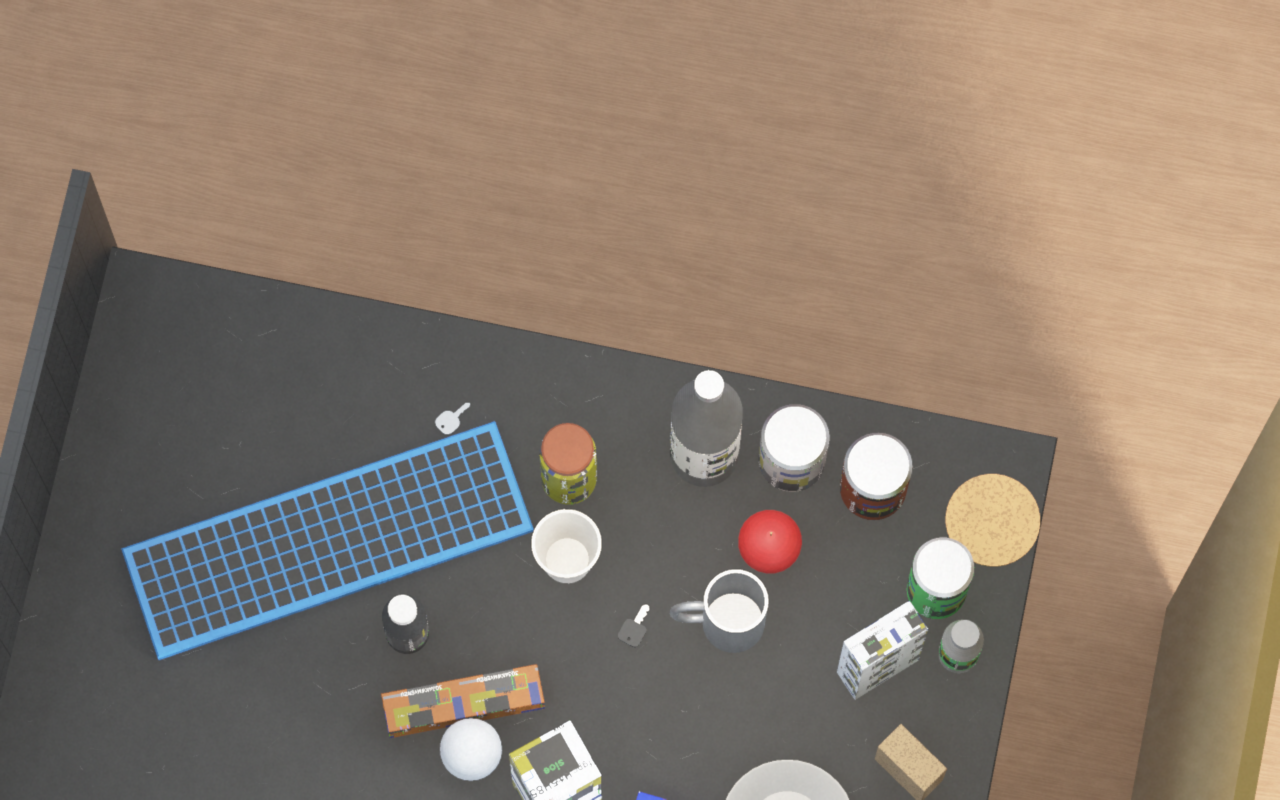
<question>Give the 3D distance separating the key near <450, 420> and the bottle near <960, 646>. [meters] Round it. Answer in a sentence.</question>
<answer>Between the key near <450, 420> and the bottle near <960, 646>, the distance is 0.6 m.</answer>
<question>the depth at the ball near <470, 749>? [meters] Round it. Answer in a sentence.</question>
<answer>Measured from the camera, the ball near <470, 749> is 5.1 m away.</answer>
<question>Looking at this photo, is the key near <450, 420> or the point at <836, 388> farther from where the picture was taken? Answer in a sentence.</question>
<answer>Measured from the camera, the farther of the key near <450, 420> and the point at <836, 388> is the point at <836, 388>.</answer>
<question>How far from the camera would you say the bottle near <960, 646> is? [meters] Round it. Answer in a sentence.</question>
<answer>The image puts the bottle near <960, 646> at a depth of 5.1 m.</answer>
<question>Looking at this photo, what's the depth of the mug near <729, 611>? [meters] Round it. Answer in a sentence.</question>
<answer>The distance between the lens and the mug near <729, 611> is 5.2 m.</answer>
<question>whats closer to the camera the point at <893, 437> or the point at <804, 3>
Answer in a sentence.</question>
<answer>Between the point at <893, 437> and the point at <804, 3>, the one closer to the camera is the point at <893, 437>.</answer>
